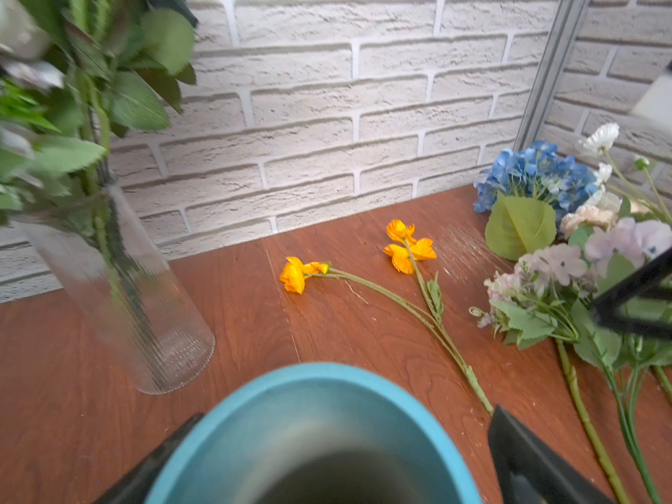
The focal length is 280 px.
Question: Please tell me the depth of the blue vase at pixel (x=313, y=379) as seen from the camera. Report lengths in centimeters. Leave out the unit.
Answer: 8.0

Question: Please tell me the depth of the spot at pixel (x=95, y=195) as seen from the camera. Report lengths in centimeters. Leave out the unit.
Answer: 21.1

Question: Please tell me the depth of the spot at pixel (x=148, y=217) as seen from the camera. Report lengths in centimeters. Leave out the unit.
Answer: 45.9

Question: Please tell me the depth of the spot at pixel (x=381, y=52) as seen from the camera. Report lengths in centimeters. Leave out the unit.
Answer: 44.8

